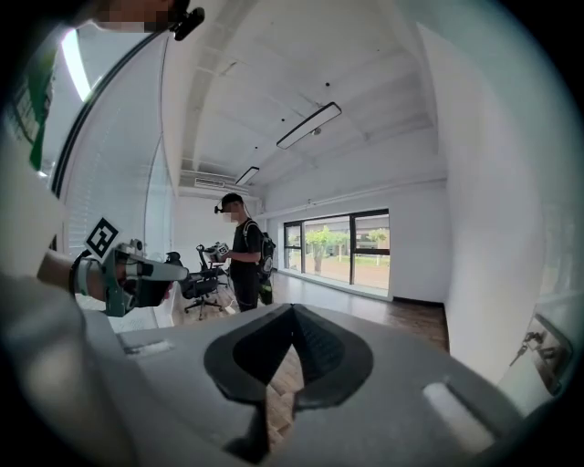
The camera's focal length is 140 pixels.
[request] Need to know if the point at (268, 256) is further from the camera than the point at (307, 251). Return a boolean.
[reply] False
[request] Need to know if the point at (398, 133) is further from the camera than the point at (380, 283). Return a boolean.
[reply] False
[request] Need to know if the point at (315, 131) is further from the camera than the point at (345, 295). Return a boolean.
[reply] False
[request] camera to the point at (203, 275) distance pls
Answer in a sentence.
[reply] The point at (203, 275) is at a depth of 2.24m.
